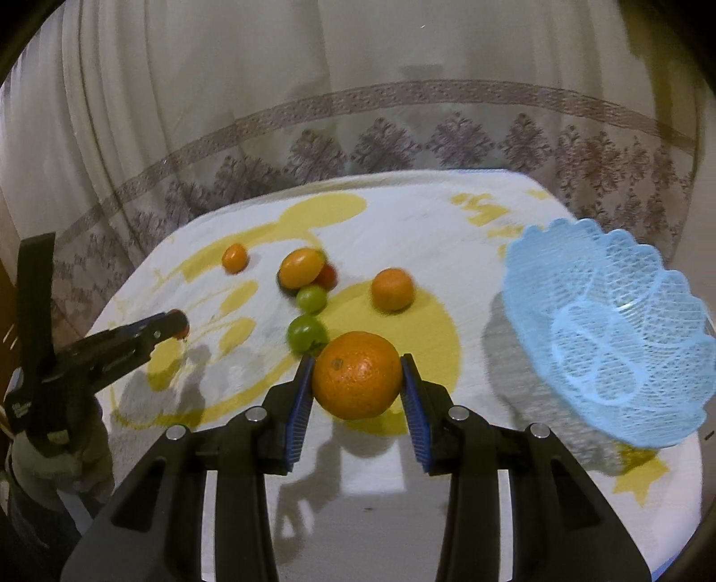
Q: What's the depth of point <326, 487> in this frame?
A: about 14.6 centimetres
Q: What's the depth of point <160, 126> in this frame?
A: about 44.0 centimetres
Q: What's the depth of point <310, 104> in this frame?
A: about 45.3 centimetres
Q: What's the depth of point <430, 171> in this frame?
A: about 42.8 centimetres
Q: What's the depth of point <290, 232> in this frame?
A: about 39.7 centimetres
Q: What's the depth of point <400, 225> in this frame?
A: about 35.0 centimetres
